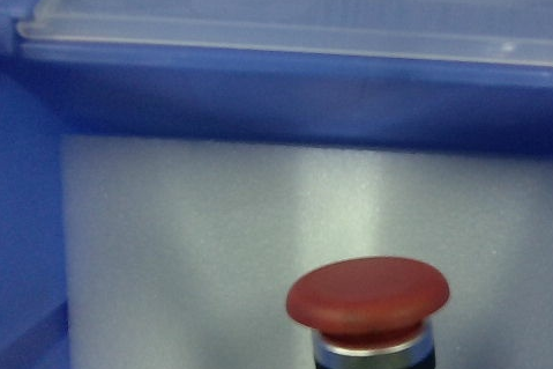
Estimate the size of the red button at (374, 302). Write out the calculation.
Actual size ≈ 4.1 cm
Edges: (286, 302), (445, 302)
Apparent size = 445 - 286 = 159 px
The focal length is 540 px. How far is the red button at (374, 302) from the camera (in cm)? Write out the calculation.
Distance = focal length × actual size / apparent size = 540 × 4.1 / 159 = 13.9 cm
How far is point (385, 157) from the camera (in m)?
0.171
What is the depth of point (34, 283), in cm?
15.2
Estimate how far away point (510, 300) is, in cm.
18.1
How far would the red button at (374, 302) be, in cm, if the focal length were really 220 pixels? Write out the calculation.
Distance = focal length × actual size / apparent size = 220 × 4.1 / 159 = 5.7 cm
